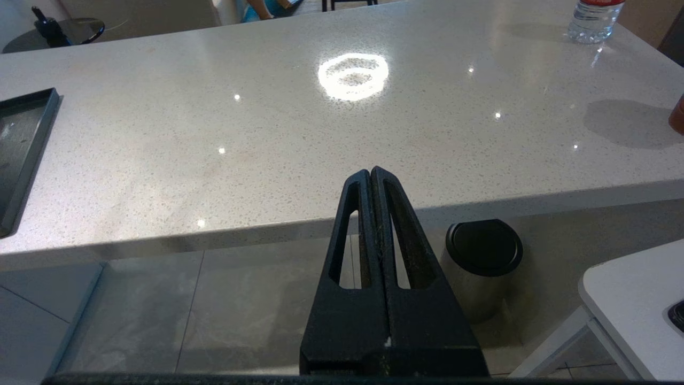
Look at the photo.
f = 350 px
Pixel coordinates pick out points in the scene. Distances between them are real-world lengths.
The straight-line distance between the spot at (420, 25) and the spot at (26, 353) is 133.3 centimetres.
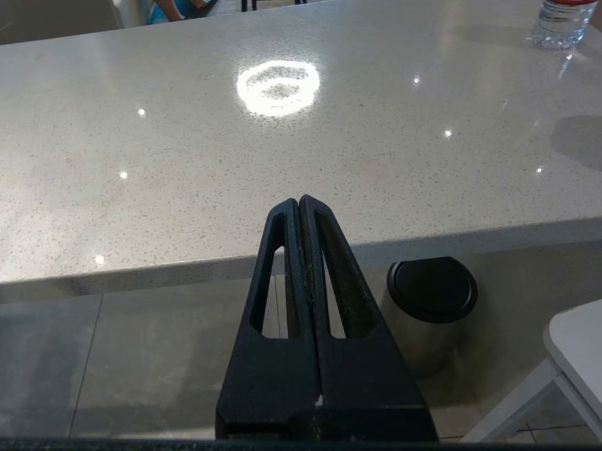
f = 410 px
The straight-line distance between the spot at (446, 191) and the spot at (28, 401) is 123.6 centimetres.
